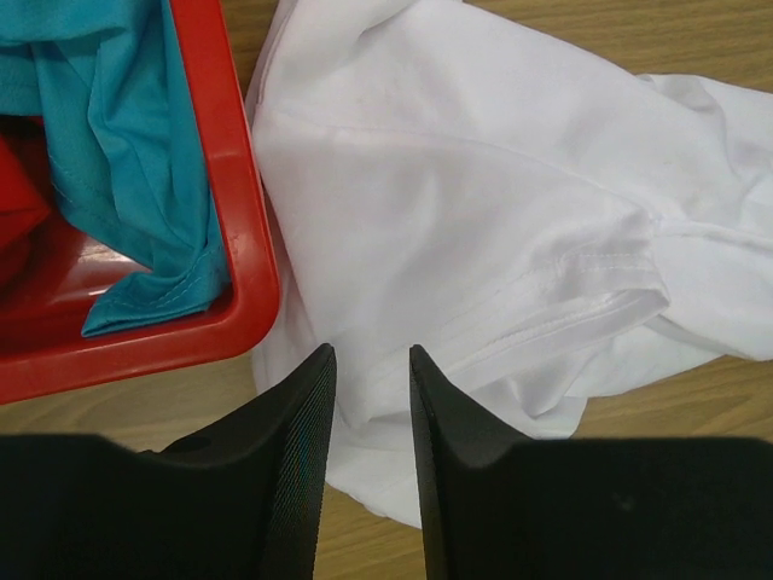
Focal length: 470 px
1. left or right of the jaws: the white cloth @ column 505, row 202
The lateral correction needed for the white cloth @ column 505, row 202 is to the right.
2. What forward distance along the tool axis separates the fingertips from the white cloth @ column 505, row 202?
Along the tool axis, the white cloth @ column 505, row 202 sits beyond the tool tip by 0.076 meters.
